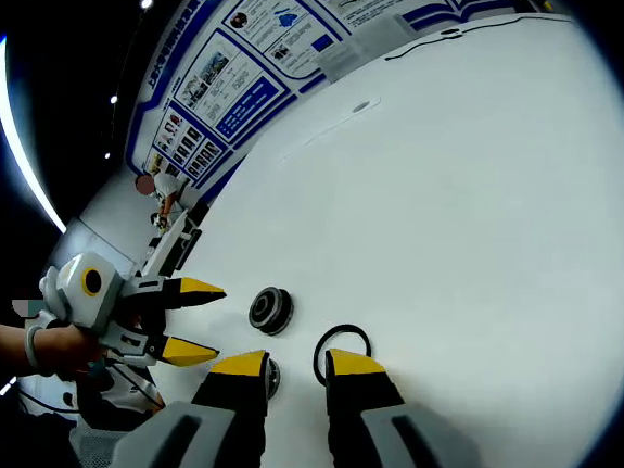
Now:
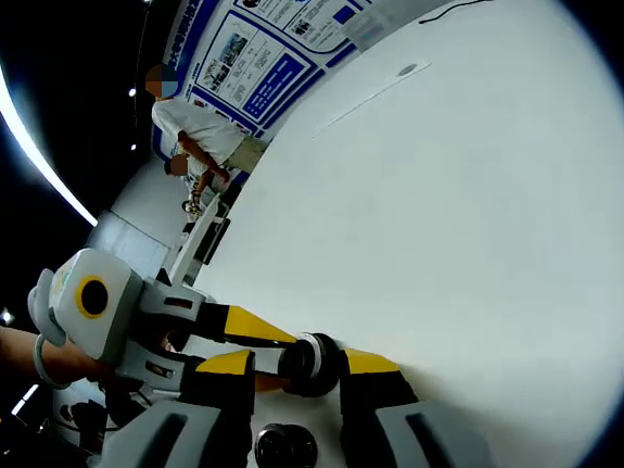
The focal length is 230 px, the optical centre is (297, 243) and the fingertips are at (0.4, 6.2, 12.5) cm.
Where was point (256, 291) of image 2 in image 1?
[233, 292]
